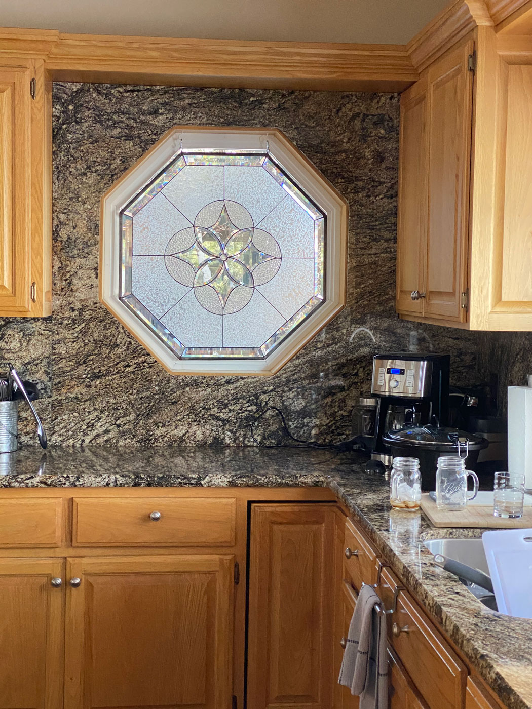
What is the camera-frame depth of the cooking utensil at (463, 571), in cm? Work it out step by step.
Edge pixels: (433, 558), (492, 584)
Physical size across the line of sight ≈ 14.0 cm
Size in the image = √((492 − 433)² + (584 − 558)²) = 64 px
Focal length ≈ 760 px
Distance = focal length × physical size ÷ size in the image = 760 × 14.0 ÷ 64 = 166.2 cm
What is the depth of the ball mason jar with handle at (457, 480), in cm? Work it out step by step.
Edge pixels: (456, 456), (456, 511)
Physical size across the line of sight ≈ 14.9 cm
Size in the image = 511 − 456 = 55 px
Distance = focal length × physical size ÷ size in the image = 760 × 14.9 ÷ 55 = 205.9 cm
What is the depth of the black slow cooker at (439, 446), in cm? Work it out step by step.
Edge pixels: (383, 442), (488, 442)
Physical size across the line of sight ≈ 32.4 cm
Size in the image = 488 − 383 = 105 px
Distance = focal length × physical size ÷ size in the image = 760 × 32.4 ÷ 105 = 234.5 cm
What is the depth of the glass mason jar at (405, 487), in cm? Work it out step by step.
Edge pixels: (407, 457), (406, 510)
Physical size across the line of sight ≈ 14.8 cm
Size in the image = √((407 − 406)² + (510 − 457)²) = 53 px
Distance = focal length × physical size ÷ size in the image = 760 × 14.8 ÷ 53 = 212.2 cm
